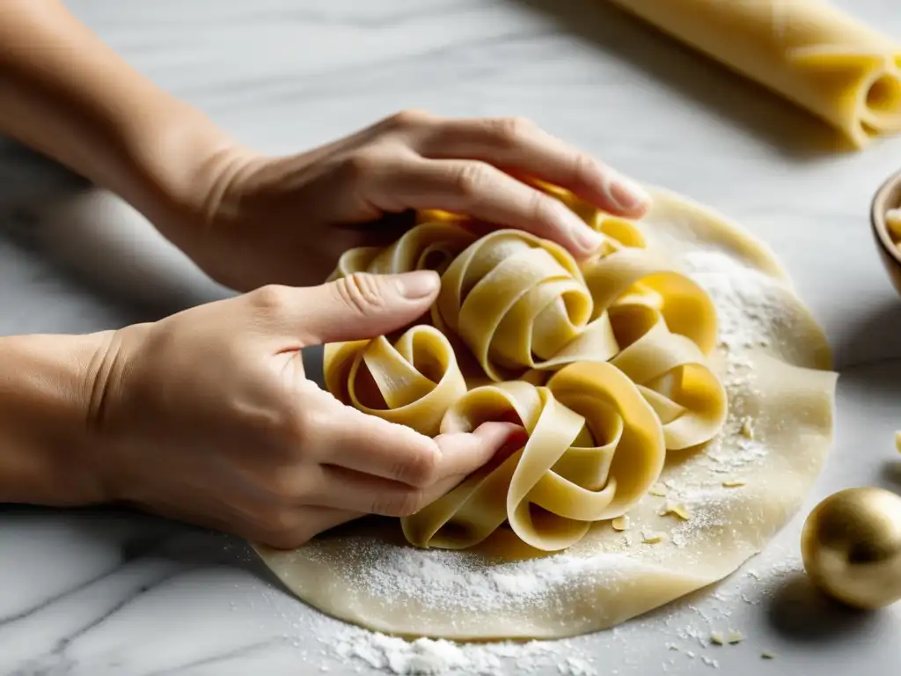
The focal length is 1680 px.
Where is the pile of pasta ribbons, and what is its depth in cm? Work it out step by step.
Position in the image: (539, 371)
Opposite edges: (329, 344), (726, 404)
Size in the image = √((726 − 329)² + (404 − 344)²) = 402 px
Physical size ≈ 15.8 cm
Depth = focal length × physical size ÷ size in the image = 1680 × 15.8 ÷ 402 = 66.0 cm
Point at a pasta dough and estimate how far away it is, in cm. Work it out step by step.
Position in the image: (689, 478)
Opposite edges: (329, 613), (816, 325)
Size in the image = √((816 − 329)² + (613 − 325)²) = 566 px
Physical size ≈ 21.6 cm
Depth = focal length × physical size ÷ size in the image = 1680 × 21.6 ÷ 566 = 64.1 cm
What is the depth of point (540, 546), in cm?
62.6
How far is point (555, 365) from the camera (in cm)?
66.4
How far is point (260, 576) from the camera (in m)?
0.63
